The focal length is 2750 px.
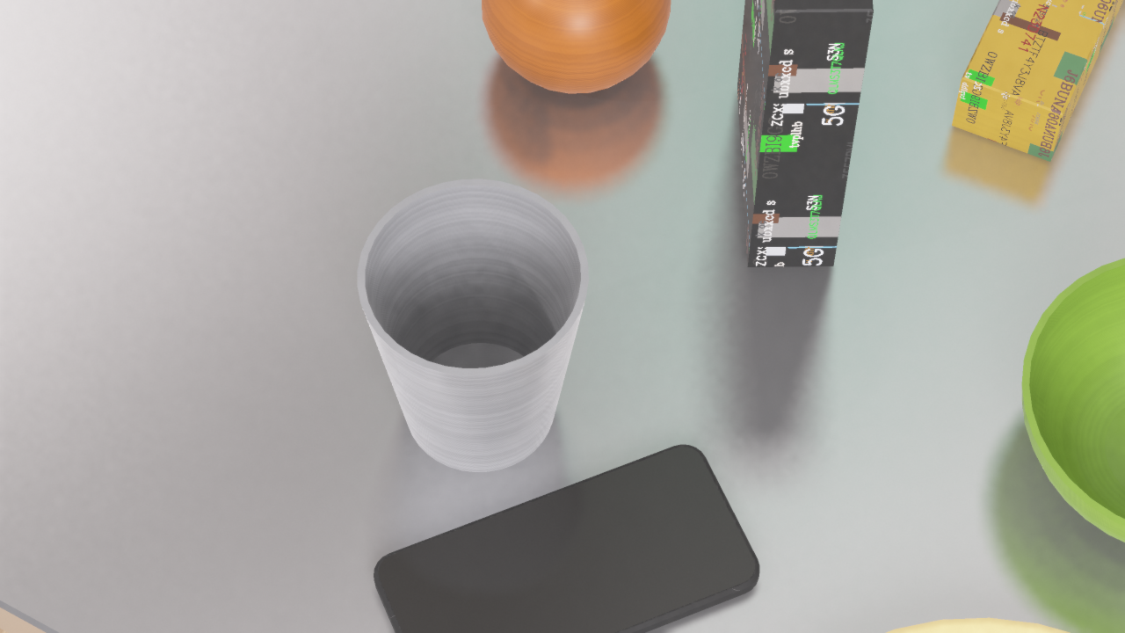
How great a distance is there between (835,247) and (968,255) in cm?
6.1

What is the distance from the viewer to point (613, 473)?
112.5 centimetres

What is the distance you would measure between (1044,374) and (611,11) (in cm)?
23.9

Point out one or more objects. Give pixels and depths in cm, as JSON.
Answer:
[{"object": "phone", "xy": [580, 557], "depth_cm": 110.5}]

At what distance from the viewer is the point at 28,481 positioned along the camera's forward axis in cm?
113.2

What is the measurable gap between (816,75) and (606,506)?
0.642 ft

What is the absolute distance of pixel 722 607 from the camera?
110.3 centimetres

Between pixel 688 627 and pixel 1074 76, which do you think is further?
pixel 1074 76

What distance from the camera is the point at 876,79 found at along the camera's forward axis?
123.8cm

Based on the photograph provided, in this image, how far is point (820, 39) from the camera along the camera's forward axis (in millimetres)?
1046

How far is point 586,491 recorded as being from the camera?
3.676 feet

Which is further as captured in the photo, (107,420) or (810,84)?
(107,420)

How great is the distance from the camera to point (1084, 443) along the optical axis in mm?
1135

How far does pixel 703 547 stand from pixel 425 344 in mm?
145

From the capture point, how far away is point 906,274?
1.184 meters

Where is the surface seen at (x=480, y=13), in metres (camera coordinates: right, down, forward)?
(-0.038, -0.138, 1.257)

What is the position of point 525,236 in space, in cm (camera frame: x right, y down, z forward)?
(-1.5, -3.2, 110.0)
